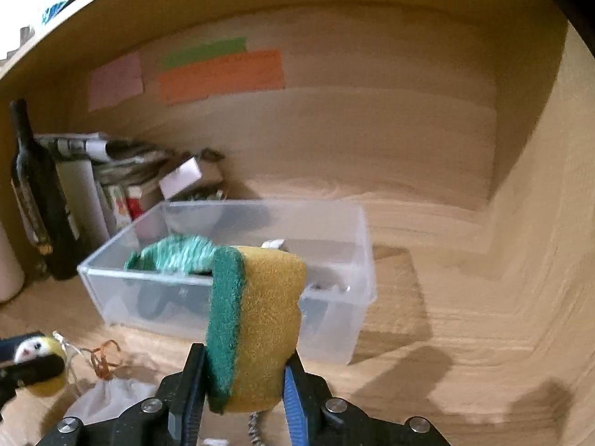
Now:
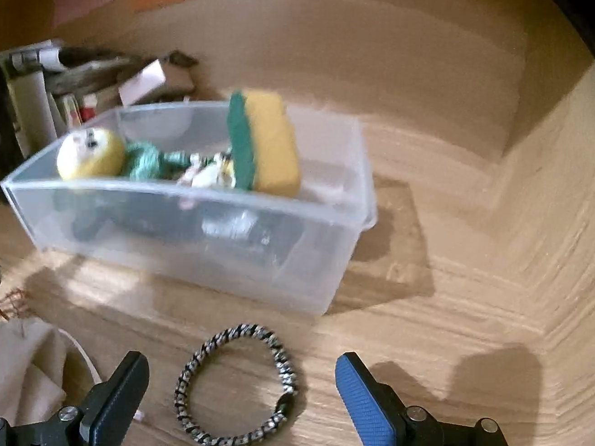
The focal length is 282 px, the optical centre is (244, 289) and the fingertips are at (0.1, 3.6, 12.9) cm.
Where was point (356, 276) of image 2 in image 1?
[369, 333]
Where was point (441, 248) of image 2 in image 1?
[438, 299]
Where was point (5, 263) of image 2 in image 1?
[70, 333]
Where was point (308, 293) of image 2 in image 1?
[335, 351]
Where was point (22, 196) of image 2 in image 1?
[95, 281]
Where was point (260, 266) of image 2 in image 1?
[301, 333]
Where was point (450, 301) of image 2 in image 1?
[446, 341]
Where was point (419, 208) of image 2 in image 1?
[418, 269]
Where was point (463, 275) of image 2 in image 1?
[457, 318]
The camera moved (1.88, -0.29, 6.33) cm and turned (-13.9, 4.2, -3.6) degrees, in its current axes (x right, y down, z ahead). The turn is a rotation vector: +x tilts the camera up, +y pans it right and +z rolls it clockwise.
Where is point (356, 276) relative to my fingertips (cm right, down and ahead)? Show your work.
In image 1: (369, 333)
Lens distortion: too large to triangulate
Estimated depth ≈ 17.7 cm
Right of the camera ≈ 7.4 cm
Down from the camera ≈ -0.9 cm
From the fingertips = (right, down, depth) - fingertips = (7.4, -0.9, 17.7) - (0.1, 3.6, 12.9) = (7.3, -4.5, 4.8) cm
Between the fingers? no
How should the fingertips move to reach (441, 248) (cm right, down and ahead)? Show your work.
In image 1: (438, 299)
Lens distortion: significant, but it mostly cancels in the depth
Without the rotation = (438, 299) rotated by (13.9, -4.2, 3.6) degrees = (413, 242)
Shift in x = 413 - 441 = -28 px
Pixels from centre = 413 - 244 = 169 px
Depth = (focal length · move right - pixels from centre · move ahead) / shift = (282 · 1.88 - 169 · 6.33) / (-28) = (530.16 - 1069.77) / (-28) = -539.61 / (-28) = 19.3 cm
Right of the camera ≈ 16.7 cm
Down from the camera ≈ -3.5 cm
From the fingertips = (right, down, depth) - fingertips = (16.7, -3.5, 19.3) - (0.1, 3.6, 12.9) = (16.6, -7.1, 6.4) cm
Between the fingers? no
